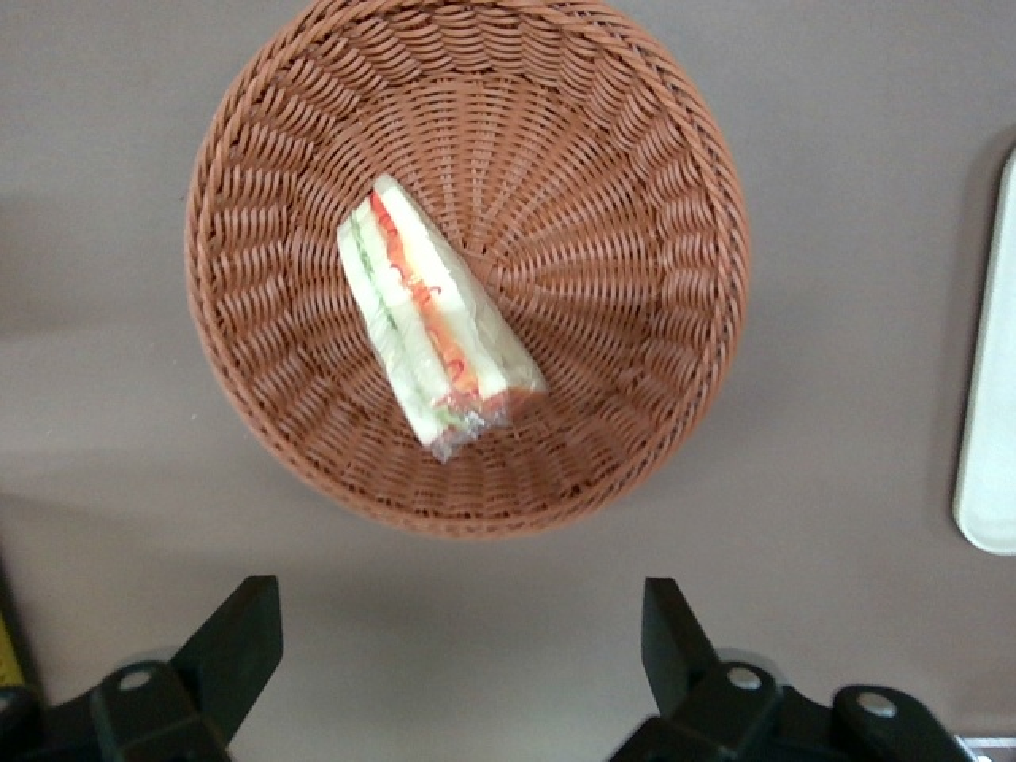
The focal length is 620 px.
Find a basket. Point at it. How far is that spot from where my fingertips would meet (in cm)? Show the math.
Where the fingertips would meet: at (466, 586), depth ≈ 16.3 cm
Basket: at (542, 126), depth ≈ 33.0 cm
Forward = object depth - fingertip depth = 33.0 - 16.3 = 16.7 cm
Right of the fingertips ≈ 2.8 cm
Down from the fingertips ≈ -19.4 cm
Distance = sqrt(forward^2 + right^2 + down^2) = sqrt(16.7^2 + 2.8^2 + (-19.4)^2) = 25.8 cm
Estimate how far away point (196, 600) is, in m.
0.45
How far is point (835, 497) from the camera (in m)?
0.40
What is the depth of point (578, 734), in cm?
46.9
